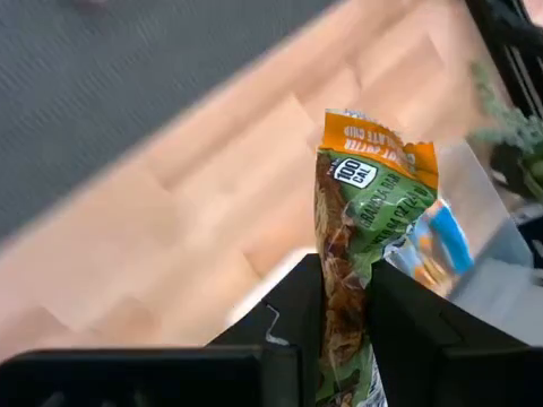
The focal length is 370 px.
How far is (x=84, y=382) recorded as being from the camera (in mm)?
37

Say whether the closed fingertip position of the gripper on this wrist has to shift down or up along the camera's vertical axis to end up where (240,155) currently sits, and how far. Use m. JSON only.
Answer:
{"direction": "up", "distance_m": 0.066}

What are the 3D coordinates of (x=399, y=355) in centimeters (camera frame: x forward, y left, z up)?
(7.0, -2.6, -3.0)

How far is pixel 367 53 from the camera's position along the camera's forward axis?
15.57 inches

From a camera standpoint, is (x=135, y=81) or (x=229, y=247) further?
(x=229, y=247)

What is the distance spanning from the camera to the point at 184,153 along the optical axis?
13.20 inches

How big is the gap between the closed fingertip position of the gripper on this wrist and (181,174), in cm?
25.3

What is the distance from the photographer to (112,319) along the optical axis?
32.1cm

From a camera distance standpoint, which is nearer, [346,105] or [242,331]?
[242,331]

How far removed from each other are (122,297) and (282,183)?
17.6 cm

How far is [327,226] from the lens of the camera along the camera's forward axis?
0.302ft

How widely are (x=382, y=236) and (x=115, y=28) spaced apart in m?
0.31

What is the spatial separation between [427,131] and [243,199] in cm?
24.4

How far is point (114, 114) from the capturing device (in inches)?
12.37

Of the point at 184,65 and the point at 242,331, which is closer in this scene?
the point at 242,331

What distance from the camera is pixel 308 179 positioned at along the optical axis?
0.38m

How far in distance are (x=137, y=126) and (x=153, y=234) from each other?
3.67 inches

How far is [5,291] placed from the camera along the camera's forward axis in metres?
0.29

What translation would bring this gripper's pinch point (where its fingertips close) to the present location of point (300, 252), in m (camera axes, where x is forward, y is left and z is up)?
(0.271, -0.009, -0.031)

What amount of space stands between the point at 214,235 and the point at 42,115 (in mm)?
164

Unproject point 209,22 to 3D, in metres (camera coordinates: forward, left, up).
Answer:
(0.336, 0.055, 0.163)

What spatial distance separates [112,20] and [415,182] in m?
0.31

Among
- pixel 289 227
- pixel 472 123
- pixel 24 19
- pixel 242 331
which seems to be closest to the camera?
pixel 242 331

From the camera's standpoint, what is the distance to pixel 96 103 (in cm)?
30.9

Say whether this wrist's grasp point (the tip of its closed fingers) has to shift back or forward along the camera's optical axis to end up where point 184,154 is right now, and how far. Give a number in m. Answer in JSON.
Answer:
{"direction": "forward", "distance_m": 0.228}

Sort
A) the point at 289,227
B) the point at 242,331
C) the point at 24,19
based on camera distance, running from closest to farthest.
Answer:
the point at 242,331 < the point at 24,19 < the point at 289,227

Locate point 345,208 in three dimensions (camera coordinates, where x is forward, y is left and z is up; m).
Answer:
(0.090, -0.019, -0.001)
